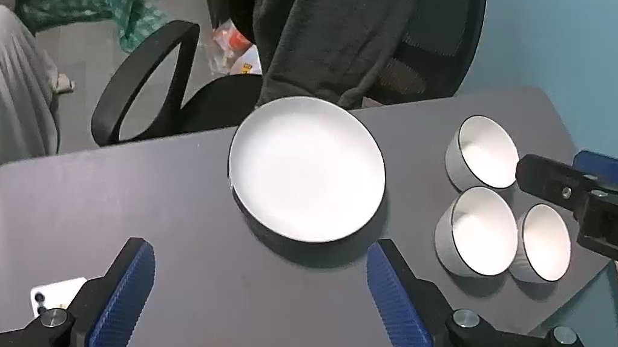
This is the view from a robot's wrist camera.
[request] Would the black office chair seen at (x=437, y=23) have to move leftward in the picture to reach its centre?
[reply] yes
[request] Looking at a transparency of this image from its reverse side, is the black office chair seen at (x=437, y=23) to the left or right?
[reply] left
